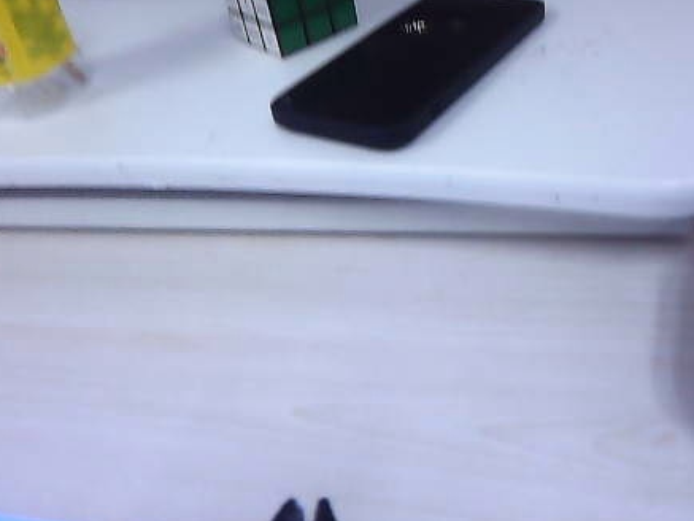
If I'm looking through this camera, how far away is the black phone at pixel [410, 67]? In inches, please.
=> Somewhere near 14.3in.
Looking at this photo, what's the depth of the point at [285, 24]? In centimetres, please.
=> Depth: 41.8cm.
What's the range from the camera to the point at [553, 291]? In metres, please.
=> It's 0.318m away.
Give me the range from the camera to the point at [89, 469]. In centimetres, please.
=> 29.2cm or so.
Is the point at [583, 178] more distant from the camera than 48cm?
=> no
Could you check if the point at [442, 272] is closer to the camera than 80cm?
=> yes
